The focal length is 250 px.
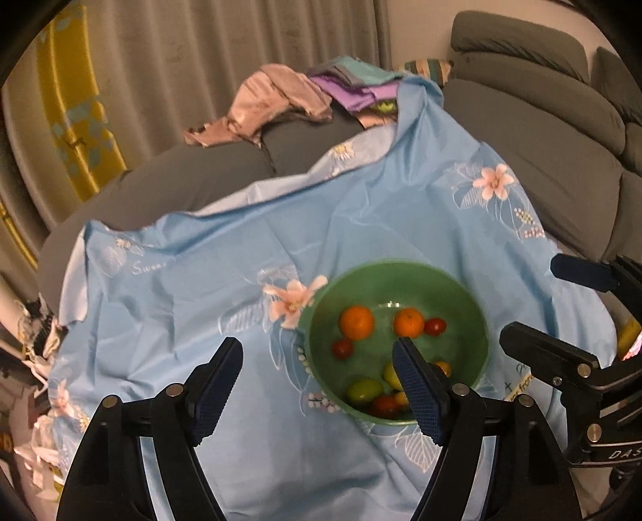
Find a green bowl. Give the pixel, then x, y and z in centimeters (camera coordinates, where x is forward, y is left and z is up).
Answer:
(474, 305), at (25.0, -18.1, -3.5)

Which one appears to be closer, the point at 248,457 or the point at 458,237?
the point at 248,457

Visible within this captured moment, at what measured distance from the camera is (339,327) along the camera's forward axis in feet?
1.058

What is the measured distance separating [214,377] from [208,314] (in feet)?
1.048

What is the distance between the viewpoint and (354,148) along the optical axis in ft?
1.767

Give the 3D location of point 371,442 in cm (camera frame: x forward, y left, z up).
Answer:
(21.4, -5.4, -17.6)

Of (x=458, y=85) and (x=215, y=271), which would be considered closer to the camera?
(x=215, y=271)

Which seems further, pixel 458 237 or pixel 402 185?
pixel 402 185

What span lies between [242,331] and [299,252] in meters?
0.178

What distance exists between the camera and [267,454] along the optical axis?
23.6cm

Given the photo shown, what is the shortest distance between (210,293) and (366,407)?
12.73 inches

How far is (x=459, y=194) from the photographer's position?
524 millimetres

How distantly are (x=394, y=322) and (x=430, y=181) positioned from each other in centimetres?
44.0

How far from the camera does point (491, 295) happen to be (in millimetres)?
343

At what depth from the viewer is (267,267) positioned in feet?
1.432

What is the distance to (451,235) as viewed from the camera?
438 millimetres

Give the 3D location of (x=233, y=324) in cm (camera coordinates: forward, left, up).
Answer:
(34.2, 12.7, -7.2)

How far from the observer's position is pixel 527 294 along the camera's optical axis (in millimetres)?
333

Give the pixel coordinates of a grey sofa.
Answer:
(562,132)

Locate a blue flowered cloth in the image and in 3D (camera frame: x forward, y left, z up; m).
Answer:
[201, 289], at (0.424, 0.222, -0.026)
